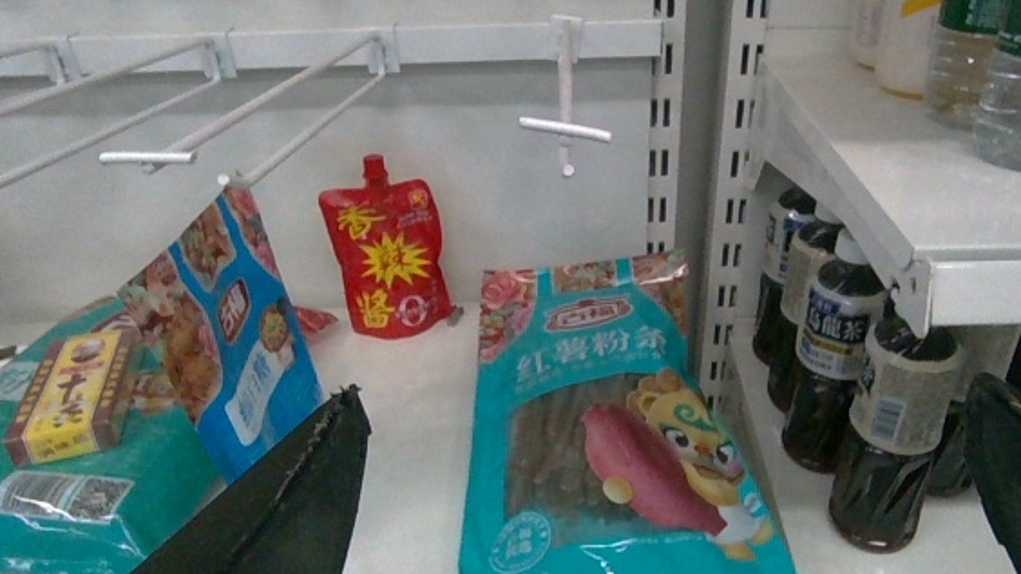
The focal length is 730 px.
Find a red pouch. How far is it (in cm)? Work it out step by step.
Position in the image: (388, 259)
Endpoints: (337, 260), (442, 231)
Apparent size = √((442 − 337)² + (260 − 231)²) = 109 px
Real size ≈ 9.5 cm
Depth = focal length × real size / apparent size = 730 × 9.5 / 109 = 63.6 cm
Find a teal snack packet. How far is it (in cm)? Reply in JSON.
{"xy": [605, 457], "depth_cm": 48.4}
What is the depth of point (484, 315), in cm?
68.9
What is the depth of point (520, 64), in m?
0.625
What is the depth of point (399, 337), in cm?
68.8
